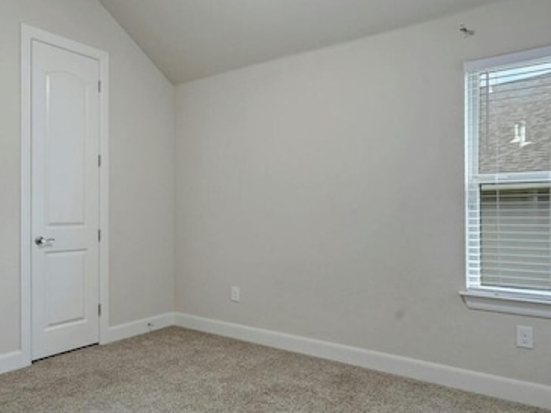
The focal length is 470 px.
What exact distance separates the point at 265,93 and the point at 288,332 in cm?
202

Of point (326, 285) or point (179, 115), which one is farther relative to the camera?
point (179, 115)

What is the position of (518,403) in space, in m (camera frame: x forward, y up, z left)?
(2.99, -1.16, -1.40)

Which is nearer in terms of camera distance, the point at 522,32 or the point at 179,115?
the point at 522,32

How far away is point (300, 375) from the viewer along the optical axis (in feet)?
10.9

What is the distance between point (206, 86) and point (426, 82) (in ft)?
6.54

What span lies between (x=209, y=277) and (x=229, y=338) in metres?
0.59

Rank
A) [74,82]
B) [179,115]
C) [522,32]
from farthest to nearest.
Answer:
[179,115] → [74,82] → [522,32]

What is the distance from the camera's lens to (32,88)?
3.28 m

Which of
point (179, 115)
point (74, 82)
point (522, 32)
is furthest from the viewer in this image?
point (179, 115)

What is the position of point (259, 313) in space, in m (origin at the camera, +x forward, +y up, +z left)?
(4.10, -0.93, 0.16)

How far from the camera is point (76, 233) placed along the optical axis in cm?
363

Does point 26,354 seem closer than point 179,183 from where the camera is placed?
Yes

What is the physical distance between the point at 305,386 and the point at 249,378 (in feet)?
1.24

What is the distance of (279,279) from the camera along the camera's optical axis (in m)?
3.99

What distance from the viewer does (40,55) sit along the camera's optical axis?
11.0 feet

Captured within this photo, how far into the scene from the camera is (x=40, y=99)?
3.34 meters

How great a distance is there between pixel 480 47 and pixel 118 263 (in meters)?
3.16

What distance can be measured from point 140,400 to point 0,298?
4.11 ft

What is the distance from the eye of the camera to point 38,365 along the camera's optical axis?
3.23 m

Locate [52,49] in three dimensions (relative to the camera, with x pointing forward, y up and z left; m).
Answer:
(3.43, 1.21, 1.72)

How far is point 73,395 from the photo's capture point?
274 centimetres

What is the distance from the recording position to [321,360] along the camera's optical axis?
12.0 feet
